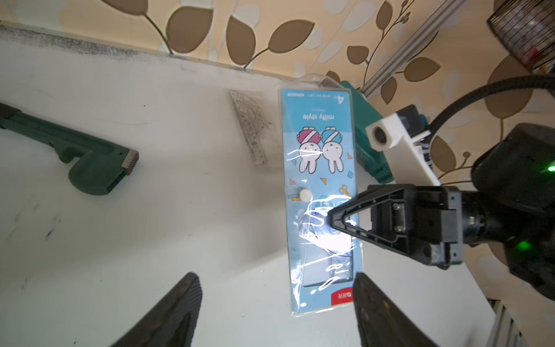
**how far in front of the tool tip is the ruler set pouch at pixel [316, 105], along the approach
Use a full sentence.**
Ignoring sideways offset, the ruler set pouch is ahead of the fingertips along the approach axis by 15.7 cm.

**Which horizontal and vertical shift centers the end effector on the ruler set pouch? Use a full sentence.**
Aiming the tool tip at the ruler set pouch without moving forward requires 4.4 cm to the right and 5.4 cm up.

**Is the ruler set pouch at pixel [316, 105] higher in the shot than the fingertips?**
Yes.

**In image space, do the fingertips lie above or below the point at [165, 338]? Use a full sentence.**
The fingertips appear above the point at [165, 338] in the image.

